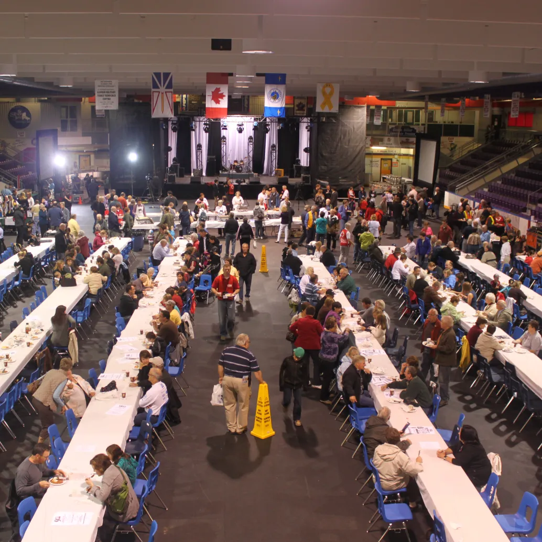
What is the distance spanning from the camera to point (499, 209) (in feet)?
79.7

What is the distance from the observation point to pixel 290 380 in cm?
863

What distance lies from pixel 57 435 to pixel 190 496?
1659 millimetres

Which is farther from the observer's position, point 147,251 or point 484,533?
point 147,251

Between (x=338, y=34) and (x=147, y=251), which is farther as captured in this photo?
(x=147, y=251)

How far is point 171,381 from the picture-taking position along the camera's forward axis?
28.5 ft

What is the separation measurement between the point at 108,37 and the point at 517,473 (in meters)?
7.90

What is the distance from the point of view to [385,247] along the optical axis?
16625 millimetres

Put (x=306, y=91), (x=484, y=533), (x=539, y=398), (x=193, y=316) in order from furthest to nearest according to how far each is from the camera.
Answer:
(x=306, y=91)
(x=193, y=316)
(x=539, y=398)
(x=484, y=533)

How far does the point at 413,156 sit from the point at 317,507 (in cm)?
3003

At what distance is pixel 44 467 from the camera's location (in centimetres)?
656

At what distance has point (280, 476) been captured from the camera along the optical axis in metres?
7.73

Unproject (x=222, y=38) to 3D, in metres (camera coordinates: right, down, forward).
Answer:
(-0.66, -3.15, 8.59)

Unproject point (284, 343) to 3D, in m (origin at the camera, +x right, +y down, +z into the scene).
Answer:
(0.25, 1.36, 11.92)

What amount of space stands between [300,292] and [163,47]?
5.34 m

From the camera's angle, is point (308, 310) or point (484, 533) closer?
point (484, 533)

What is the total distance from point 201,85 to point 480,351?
16943 millimetres

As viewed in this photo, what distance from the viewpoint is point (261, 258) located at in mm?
17531

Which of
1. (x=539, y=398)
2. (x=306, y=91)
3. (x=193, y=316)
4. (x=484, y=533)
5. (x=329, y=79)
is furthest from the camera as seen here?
(x=306, y=91)

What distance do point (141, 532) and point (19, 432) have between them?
112 inches

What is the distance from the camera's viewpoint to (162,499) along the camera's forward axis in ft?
23.6

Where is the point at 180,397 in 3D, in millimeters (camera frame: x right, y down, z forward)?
(-1398, 1938, 9766)

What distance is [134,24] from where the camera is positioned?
8414 millimetres
